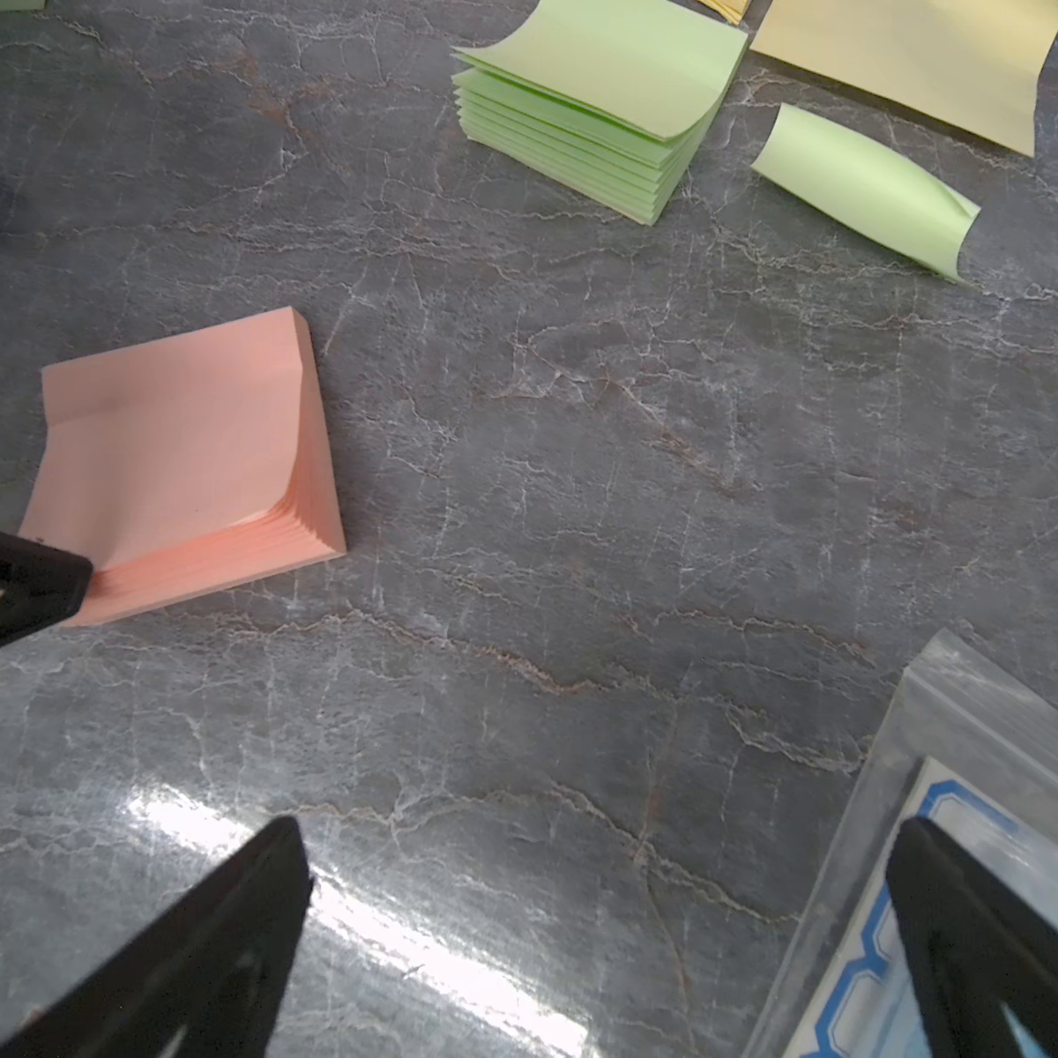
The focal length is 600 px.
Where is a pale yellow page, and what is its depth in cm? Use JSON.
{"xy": [954, 56], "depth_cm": 22.7}
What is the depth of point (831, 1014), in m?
0.155
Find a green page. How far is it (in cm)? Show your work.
Location: (854, 178)
Endpoints: (770, 137), (965, 236)
Size in the image = sqrt((965 - 770)**2 + (236 - 137)**2) = 219 px
Actual size ~ 7.6 cm
Distance from the camera = focal length * actual size / size in the image = 600 * 7.6 / 219 = 20.8 cm
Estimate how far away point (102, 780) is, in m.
0.171
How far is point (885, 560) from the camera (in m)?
0.184
